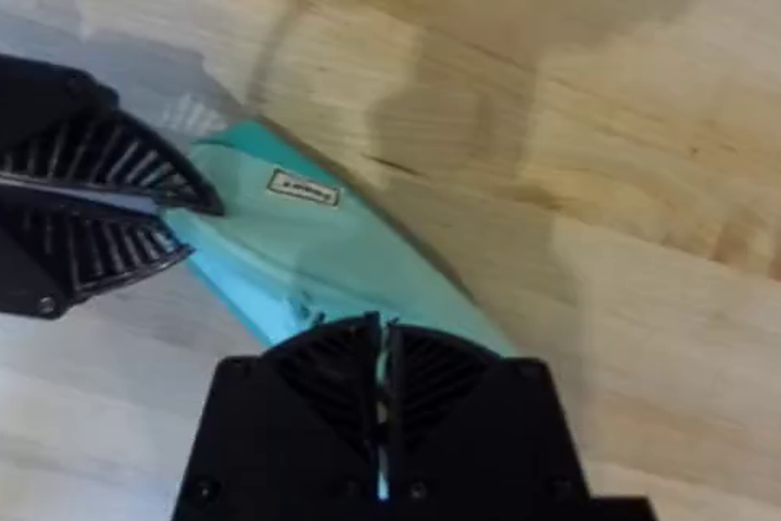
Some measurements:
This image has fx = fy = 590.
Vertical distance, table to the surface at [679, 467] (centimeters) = 0
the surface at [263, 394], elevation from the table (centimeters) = 22
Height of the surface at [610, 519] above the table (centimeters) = 25
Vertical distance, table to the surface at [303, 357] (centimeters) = 20
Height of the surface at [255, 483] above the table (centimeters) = 24
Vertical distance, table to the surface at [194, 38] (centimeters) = 0
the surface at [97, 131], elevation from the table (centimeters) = 9
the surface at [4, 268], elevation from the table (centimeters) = 12
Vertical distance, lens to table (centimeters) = 31
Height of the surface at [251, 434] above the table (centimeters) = 23
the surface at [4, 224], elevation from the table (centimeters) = 11
